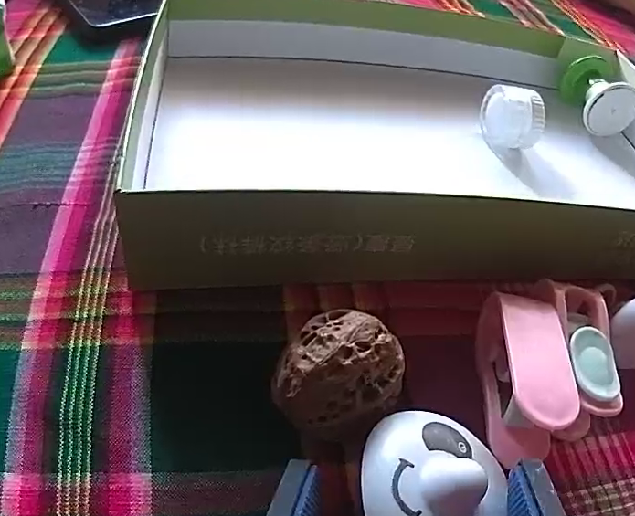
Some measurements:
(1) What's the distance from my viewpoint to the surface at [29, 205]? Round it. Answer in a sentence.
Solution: The camera is 7 in from the surface at [29, 205].
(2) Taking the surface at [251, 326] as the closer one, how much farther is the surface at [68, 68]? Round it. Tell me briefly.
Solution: Something like 3 in.
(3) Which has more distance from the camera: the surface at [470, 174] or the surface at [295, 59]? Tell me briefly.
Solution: Looks like the surface at [295, 59].
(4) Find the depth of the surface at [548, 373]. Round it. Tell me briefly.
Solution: Approximately 5 in.
